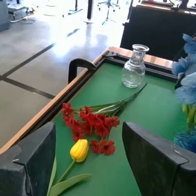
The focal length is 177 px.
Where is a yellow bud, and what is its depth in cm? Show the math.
Position in the image: (79, 149)
Edge pixels: (79, 139), (79, 162)
Apparent span = 162 - 139 = 23 px
Physical span ≈ 4.7 cm
Depth = focal length * physical span / apparent span = 177 * 4.7 / 23 = 36.2 cm
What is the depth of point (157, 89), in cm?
61.0
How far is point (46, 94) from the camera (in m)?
1.913
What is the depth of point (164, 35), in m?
1.661
